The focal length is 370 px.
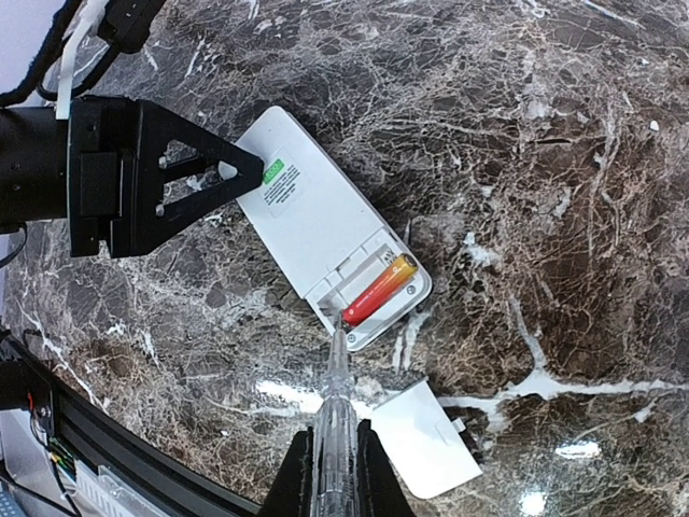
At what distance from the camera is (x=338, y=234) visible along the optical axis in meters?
0.17

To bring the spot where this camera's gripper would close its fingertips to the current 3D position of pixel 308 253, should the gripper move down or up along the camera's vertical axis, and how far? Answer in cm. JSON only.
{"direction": "up", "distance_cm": 5.5}

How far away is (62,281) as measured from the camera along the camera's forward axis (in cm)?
31.9

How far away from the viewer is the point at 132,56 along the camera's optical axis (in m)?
0.32

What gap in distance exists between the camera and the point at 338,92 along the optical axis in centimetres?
20.3

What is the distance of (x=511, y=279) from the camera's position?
0.15m

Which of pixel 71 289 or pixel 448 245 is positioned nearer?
pixel 448 245

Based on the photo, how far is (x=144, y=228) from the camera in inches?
5.84

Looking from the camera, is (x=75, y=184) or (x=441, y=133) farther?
(x=441, y=133)

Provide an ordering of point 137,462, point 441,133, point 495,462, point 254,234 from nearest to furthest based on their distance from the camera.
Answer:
point 495,462, point 441,133, point 254,234, point 137,462

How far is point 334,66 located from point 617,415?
0.804 feet

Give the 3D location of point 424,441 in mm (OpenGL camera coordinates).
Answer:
(42, -84, -152)

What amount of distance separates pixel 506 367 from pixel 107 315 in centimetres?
30.1

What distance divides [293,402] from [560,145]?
0.633 feet

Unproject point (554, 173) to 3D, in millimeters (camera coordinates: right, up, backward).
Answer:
(105, 40, -150)

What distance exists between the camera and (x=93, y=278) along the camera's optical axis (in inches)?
11.40

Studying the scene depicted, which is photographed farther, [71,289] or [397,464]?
[71,289]

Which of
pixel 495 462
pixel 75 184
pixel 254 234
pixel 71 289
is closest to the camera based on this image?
pixel 75 184

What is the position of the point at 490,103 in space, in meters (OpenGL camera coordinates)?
(0.080, 0.079, -0.166)

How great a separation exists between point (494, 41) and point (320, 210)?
137mm

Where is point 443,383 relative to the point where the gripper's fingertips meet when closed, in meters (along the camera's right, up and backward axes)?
(0.051, -0.007, -0.069)

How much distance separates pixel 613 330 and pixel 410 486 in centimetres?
12.0

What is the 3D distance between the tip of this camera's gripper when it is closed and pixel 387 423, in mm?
76

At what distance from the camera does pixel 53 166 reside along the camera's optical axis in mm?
124

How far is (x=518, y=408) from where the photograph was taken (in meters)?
0.15

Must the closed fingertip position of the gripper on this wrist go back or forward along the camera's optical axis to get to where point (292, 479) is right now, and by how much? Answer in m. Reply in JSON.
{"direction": "back", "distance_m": 0.026}

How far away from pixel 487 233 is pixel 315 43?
0.535 ft
